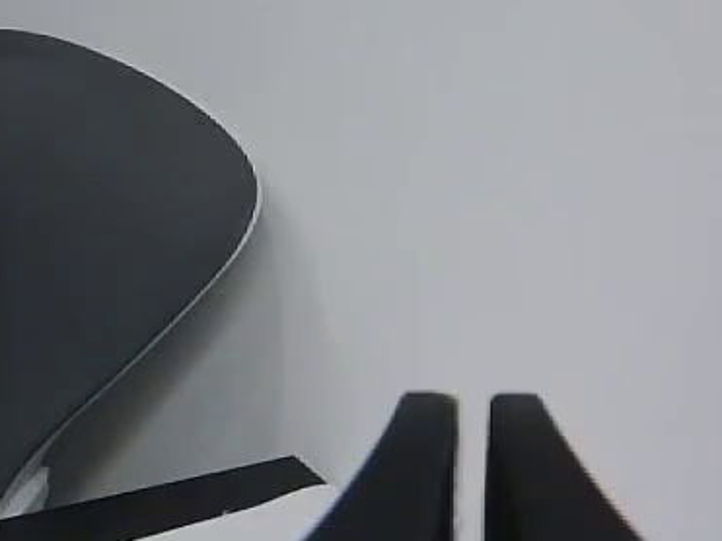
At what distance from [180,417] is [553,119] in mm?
535

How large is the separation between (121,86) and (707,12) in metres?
0.637

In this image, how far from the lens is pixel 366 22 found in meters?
0.959

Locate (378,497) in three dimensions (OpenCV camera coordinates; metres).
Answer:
(0.002, 0.021, 0.091)

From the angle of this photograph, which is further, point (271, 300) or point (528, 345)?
point (271, 300)

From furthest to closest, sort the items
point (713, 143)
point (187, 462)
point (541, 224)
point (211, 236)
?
point (187, 462) → point (211, 236) → point (541, 224) → point (713, 143)

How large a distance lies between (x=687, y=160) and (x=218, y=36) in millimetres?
533

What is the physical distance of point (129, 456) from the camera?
3.727ft

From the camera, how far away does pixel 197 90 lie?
42.42 inches

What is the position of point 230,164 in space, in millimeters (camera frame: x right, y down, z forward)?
(-134, -110, 1006)

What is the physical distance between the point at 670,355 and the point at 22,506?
2.083ft

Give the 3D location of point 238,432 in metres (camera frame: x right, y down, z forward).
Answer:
(-0.128, 0.172, 1.058)

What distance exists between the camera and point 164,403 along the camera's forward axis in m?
1.113

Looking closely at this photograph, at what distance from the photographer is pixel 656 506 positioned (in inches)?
32.05

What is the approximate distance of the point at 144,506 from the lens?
80.2cm

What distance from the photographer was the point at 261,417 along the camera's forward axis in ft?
3.422

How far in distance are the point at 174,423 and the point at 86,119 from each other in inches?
13.60

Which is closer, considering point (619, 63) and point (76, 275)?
point (619, 63)

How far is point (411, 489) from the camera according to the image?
0.092 metres

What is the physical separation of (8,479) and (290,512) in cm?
28.4

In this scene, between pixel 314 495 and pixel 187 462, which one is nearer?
pixel 314 495

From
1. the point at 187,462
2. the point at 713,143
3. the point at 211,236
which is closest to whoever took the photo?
the point at 713,143

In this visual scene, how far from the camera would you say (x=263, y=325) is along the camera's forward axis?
104.1cm
